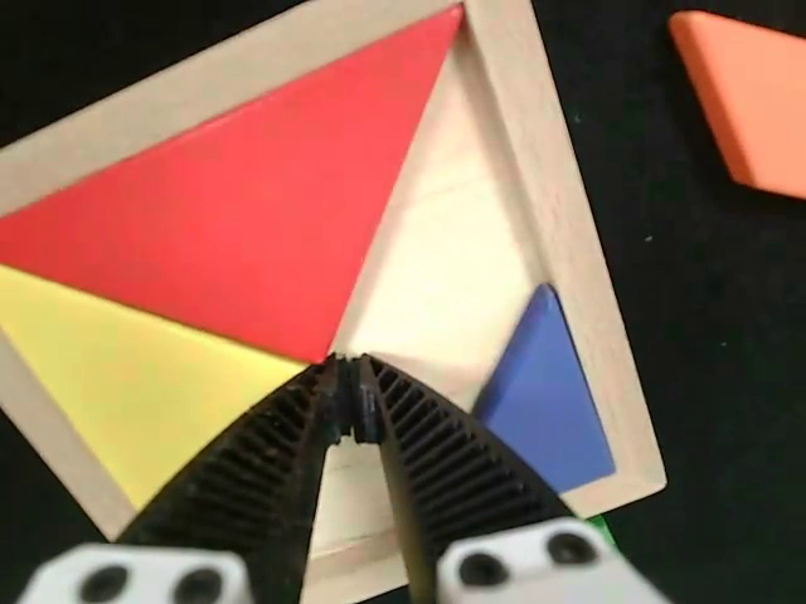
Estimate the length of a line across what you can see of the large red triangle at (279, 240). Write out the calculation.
Physical span ≈ 4.9 cm
Edge pixels: (221, 117), (328, 344)
Span in pixels = √((328 − 221)² + (344 − 117)²) = 251 px
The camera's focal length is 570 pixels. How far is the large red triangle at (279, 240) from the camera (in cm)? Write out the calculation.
Depth = focal length × physical span / span in pixels = 570 × 4.9 / 251 = 11.1 cm
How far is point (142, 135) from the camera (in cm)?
10.5
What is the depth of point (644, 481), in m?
0.143
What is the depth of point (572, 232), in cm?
11.8
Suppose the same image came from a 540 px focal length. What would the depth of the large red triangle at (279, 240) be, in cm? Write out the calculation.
Depth = focal length × physical span / span in pixels = 540 × 4.9 / 251 = 10.5 cm
